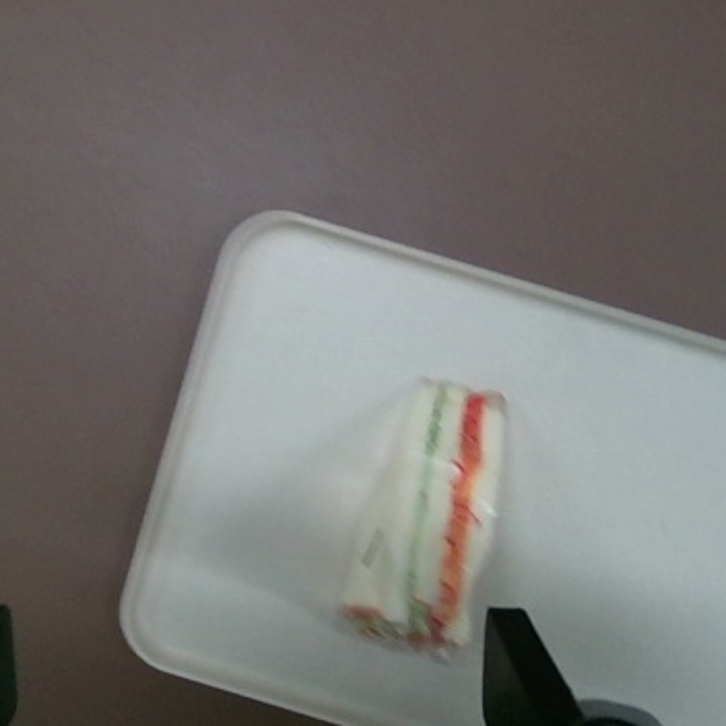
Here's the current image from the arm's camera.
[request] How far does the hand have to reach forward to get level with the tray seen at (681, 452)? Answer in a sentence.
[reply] Along the gripper's pointing direction, the tray seen at (681, 452) lies ahead of the fingertips by 27.3 cm.
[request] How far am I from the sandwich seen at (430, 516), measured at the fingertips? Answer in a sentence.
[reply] The gap from the gripper tips to the sandwich seen at (430, 516) is around 22.9 cm.
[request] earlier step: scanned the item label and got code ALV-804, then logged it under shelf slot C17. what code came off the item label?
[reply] ALV-804
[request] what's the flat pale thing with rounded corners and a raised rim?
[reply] a white tray
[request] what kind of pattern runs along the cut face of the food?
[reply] it has lengthwise stripes of white, green and red-orange.
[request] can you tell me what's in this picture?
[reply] a wrapped sandwich sits on a white tray on a brownish surface, with dark gripper fingers at the bottom edge.
